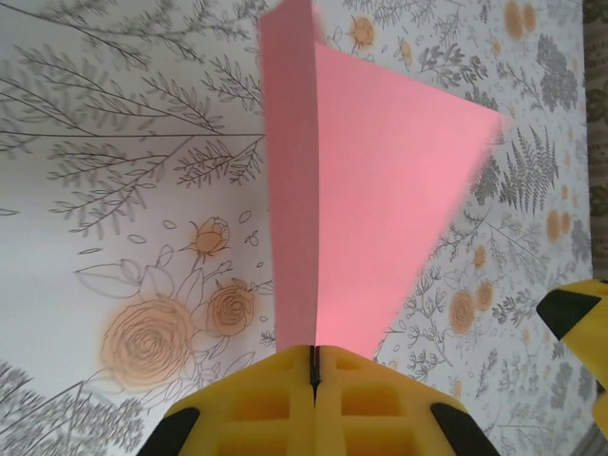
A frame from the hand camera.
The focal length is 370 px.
Estimate the extra distance from the camera to the spot at pixel (179, 49) compared with the spot at pixel (77, 278). Answer: 2.4 cm
Estimate the extra distance from the camera to the spot at pixel (501, 278) compared with the spot at pixel (579, 331). Answer: 18.3 cm
Estimate the extra distance from the camera to the spot at pixel (142, 253) compared with the spot at pixel (24, 237). Answer: 2.6 cm
